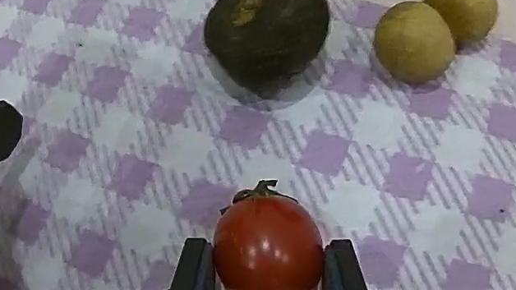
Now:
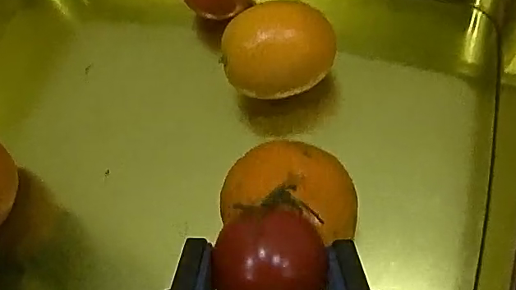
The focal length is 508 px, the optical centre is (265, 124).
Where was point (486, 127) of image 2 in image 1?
out of view
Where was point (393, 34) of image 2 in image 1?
out of view
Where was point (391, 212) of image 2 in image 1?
out of view
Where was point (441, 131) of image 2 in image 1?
out of view
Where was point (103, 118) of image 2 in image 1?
out of view
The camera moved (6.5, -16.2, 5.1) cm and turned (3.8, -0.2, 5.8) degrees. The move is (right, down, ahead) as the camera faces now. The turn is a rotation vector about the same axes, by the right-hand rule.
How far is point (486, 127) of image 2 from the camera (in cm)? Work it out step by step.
In image 1: out of view, so can't triangulate
Depth ≈ 17.3 cm
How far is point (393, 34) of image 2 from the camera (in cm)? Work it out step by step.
In image 1: out of view, so can't triangulate
Depth ≈ 19.8 cm
